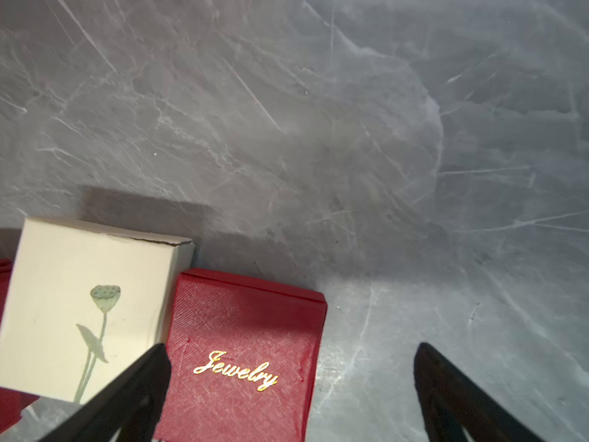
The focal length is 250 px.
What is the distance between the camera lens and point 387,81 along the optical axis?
17.7 cm

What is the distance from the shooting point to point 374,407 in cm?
17.1

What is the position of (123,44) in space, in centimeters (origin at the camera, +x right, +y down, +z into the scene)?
(-12.4, -12.0, 17.5)

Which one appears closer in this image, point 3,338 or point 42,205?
point 3,338

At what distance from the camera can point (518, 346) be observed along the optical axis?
173 millimetres

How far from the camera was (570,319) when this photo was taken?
174 mm

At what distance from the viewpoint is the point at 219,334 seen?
0.134m

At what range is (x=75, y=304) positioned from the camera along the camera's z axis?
134 millimetres

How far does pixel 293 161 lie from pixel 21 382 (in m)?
0.194

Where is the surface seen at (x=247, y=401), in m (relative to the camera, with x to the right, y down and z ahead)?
(-0.025, 0.090, 0.134)

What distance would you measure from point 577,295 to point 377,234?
14.2cm

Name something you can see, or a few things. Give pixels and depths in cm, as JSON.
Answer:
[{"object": "cream box", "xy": [78, 298], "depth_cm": 13.4}]

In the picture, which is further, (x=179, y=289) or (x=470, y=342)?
(x=470, y=342)

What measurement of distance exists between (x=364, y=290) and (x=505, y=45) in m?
0.193

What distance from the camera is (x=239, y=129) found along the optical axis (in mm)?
175

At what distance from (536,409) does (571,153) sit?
0.166 meters

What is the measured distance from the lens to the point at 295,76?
176mm
